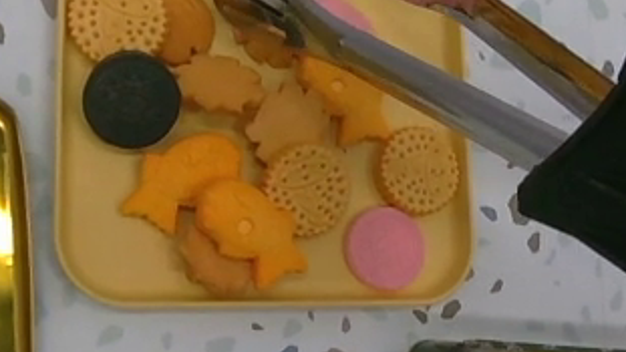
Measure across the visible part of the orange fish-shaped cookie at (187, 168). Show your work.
Actual size ≈ 5.8 cm
Opposite edges: (133, 216), (224, 137)
Apparent size = sqrt((224 - 133)^2 + (216 - 137)^2) = 121 px
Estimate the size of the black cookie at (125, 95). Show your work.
Actual size ≈ 4.5 cm
Opposite edges: (96, 66), (166, 136)
Apparent size = sqrt((166 - 96)^2 + (136 - 66)^2) = 99 px
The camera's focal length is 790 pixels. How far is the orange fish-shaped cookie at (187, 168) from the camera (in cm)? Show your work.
Depth = focal length * actual size / apparent size = 790 * 5.8 / 121 = 37.9 cm
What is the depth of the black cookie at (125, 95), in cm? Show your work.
Depth = focal length * actual size / apparent size = 790 * 4.5 / 99 = 35.9 cm
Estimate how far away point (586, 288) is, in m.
0.459
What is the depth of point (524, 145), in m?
0.285
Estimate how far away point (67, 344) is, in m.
0.370
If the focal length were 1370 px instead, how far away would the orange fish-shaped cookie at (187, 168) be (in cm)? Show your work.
Depth = focal length * actual size / apparent size = 1370 * 5.8 / 121 = 65.7 cm
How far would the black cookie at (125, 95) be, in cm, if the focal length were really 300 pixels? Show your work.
Depth = focal length * actual size / apparent size = 300 * 4.5 / 99 = 13.6 cm
